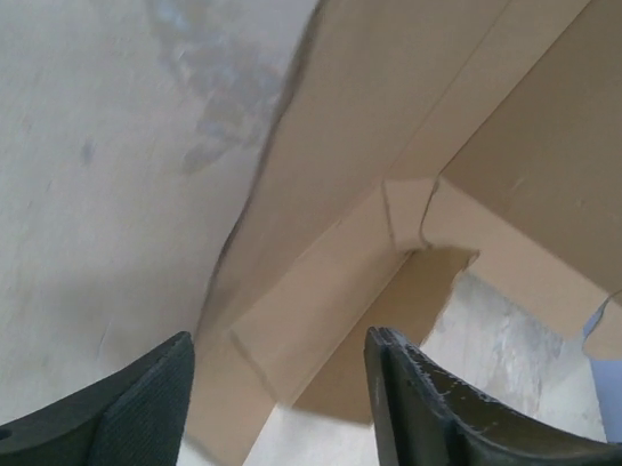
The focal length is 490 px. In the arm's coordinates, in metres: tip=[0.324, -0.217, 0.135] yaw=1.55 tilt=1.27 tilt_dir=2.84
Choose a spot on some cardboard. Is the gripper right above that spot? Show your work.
Cardboard: at (528, 130)
Spot straight below the gripper: (124, 365)
Gap right in the picture: about 0.222 m
Gap up in the picture: about 0.170 m
Picture right, in the arm's axes = (cos(yaw), sin(yaw)) = (cos(1.55), sin(1.55)) = (0.021, 1.000)
Picture up, in the arm's axes = (-sin(yaw), cos(yaw)) = (-1.000, 0.021)
Move = gap right * picture right + gap up * picture up = 0.222 * (0.021, 1.000) + 0.170 * (-1.000, 0.021) = (-0.165, 0.226) m
New position = tip + move = (0.324, -0.217) + (-0.165, 0.226) = (0.159, 0.009) m
Length of the move = sqrt((-0.165)^2 + 0.226^2) = 0.280 m
Lined up (within 0.02 m)? 0.280 >= 0.02, so no
